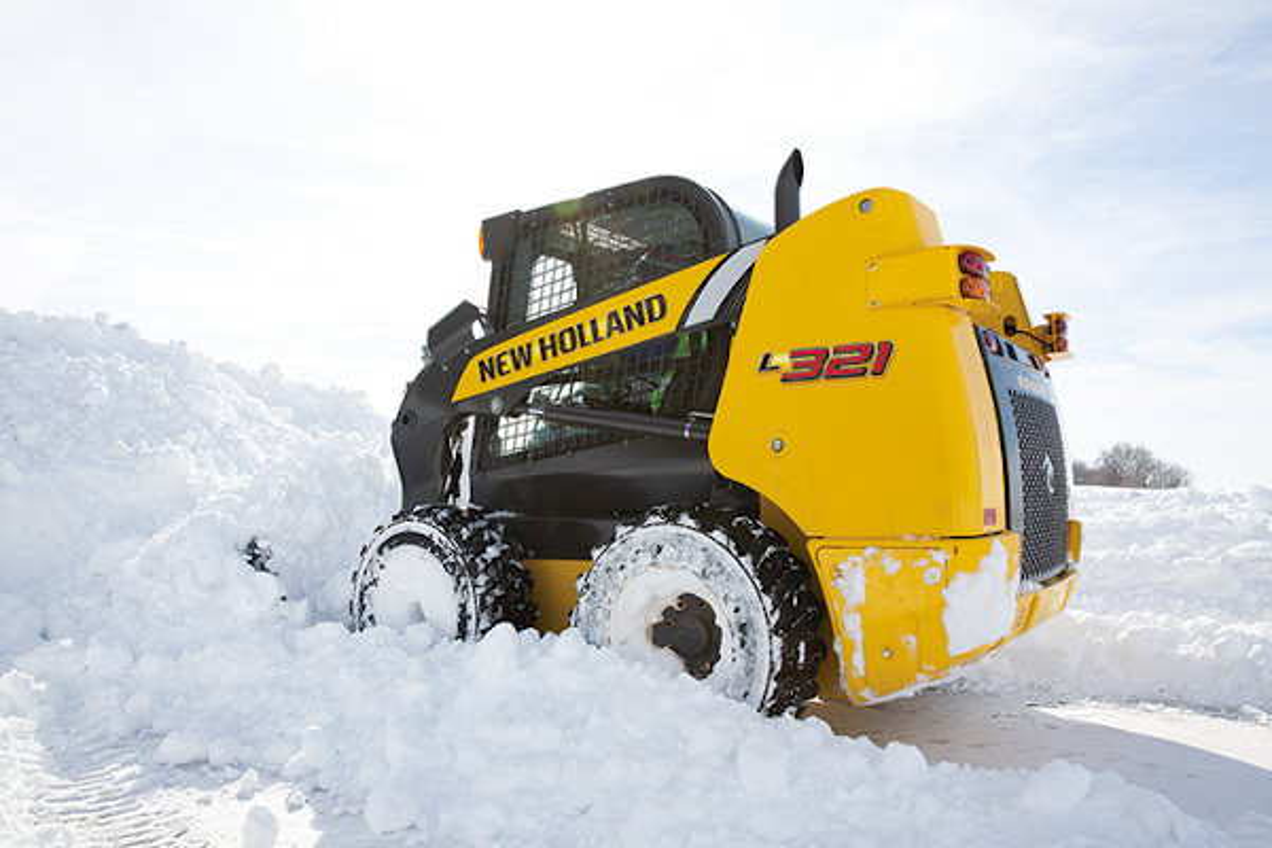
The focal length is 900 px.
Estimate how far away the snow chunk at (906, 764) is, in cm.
273.0
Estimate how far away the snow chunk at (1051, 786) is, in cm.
256.2
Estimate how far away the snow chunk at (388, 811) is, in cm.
275.0
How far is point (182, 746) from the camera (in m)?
3.406
